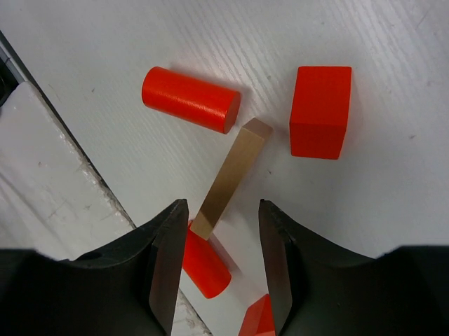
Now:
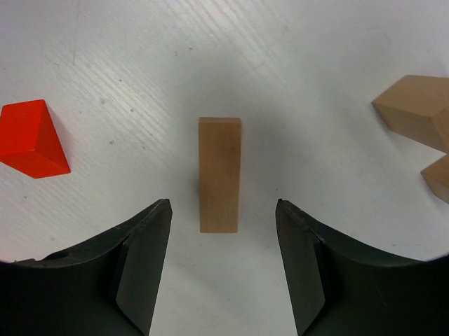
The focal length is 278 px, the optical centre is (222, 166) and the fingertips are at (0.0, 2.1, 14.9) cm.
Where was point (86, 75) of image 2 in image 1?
[426, 46]
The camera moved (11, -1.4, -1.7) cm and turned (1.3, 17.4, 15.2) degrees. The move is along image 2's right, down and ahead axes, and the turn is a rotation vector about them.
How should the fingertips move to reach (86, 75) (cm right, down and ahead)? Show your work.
Match in image 1: (426, 46)
Lens distortion: small
Without the rotation = (426, 46) rotated by (-1.3, -17.4, -15.2) degrees = (286, 37)
Parallax in x = 286 - 86 = 200 px
Pixels from centre = 286 - 222 = 64 px
Depth = (focal length · move right - pixels from centre · move ahead) / parallax = (278 · 11 - 64 · (-1.7)) / 200 = (3058 - (-108.8)) / 200 = 3166.8 / 200 = 15.8 cm
Right of the camera = (x - centre x) · depth / focal length = (86 - 222) · 15.8 / 278 = -7.7 cm
Down from the camera = (y - centre y) · depth / focal length = (75 - 166) · 15.8 / 278 = -5.2 cm
Offset = (right, down, depth) - fingertips = (-7.7, -5.2, 15.8) - (0.0, 2.1, 14.9) = (-7.7, -7.3, 0.9) cm
If I closed now, would that point be between the fingertips? no
